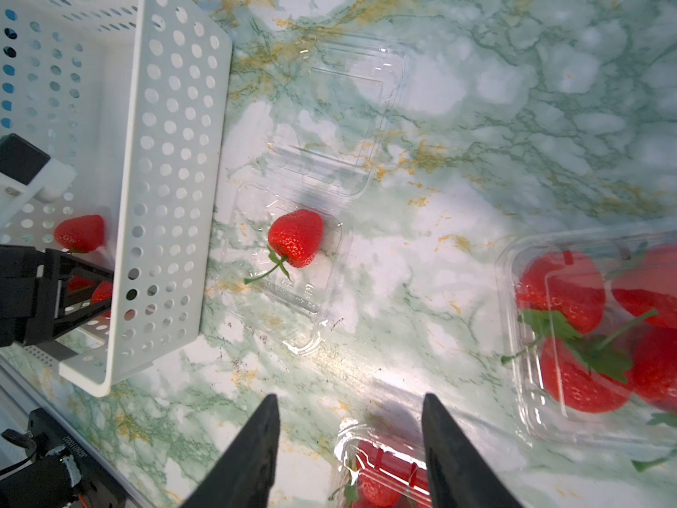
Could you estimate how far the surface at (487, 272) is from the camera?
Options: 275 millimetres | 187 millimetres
187 millimetres
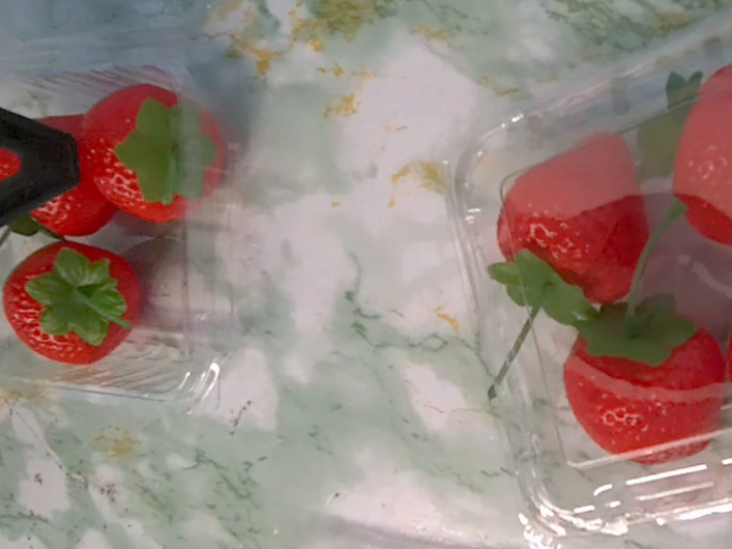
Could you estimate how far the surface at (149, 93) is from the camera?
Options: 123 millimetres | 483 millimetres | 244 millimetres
244 millimetres
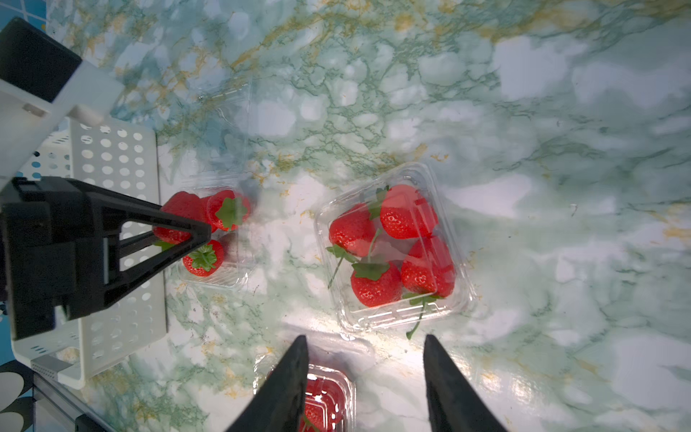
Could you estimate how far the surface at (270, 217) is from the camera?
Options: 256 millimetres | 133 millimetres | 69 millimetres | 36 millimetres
256 millimetres
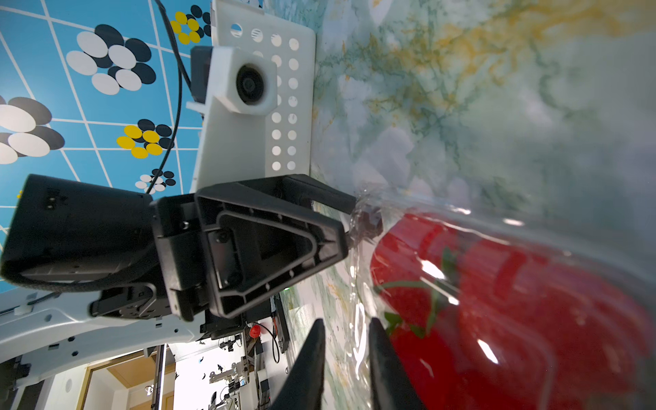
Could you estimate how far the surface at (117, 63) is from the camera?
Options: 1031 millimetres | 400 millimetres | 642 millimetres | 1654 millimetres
400 millimetres
